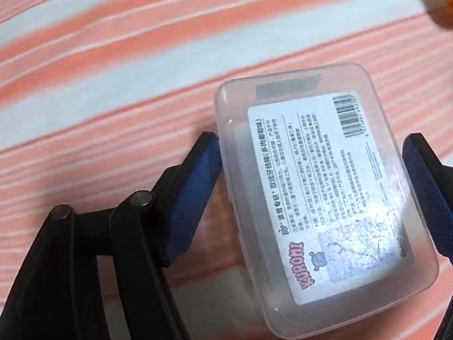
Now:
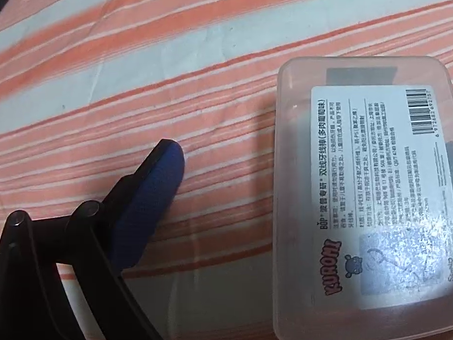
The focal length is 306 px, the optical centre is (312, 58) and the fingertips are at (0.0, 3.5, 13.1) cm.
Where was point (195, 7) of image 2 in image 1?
[181, 20]
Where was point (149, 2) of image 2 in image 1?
[133, 13]
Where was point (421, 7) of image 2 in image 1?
[388, 23]
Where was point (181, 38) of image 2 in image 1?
[170, 52]
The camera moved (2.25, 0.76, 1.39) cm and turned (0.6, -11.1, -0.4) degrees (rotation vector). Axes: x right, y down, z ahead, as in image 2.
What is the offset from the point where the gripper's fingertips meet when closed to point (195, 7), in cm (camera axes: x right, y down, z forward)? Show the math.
Match in image 1: (181, 20)
Lens distortion: large, but it mostly cancels out here
Without the rotation = (181, 20) rotated by (-0.6, 11.1, 0.4) degrees = (247, 25)
Parallax in x = 247 - 195 = 52 px
Pixels from centre = 247 - 312 = -65 px
Depth = (focal length * move right - pixels from centre * move ahead) / parallax = (306 * 2.25 - (-65) * 1.39) / 52 = (688.5 - (-90.35)) / 52 = 778.85 / 52 = 15.0 cm
Right of the camera ≈ -6.1 cm
Down from the camera ≈ -2.7 cm
Offset = (right, down, depth) - fingertips = (-6.1, -2.7, 15.0) - (0.0, 3.5, 13.1) = (-6.1, -6.2, 1.9) cm
Between the fingers? no
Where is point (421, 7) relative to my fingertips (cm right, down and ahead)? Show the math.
Match in image 1: (388, 23)
Lens distortion: too large to triangulate
Depth ≈ 15.4 cm
Right of the camera ≈ 5.8 cm
Down from the camera ≈ -2.7 cm
Offset = (right, down, depth) - fingertips = (5.8, -2.7, 15.4) - (0.0, 3.5, 13.1) = (5.8, -6.2, 2.3) cm
Between the fingers? no
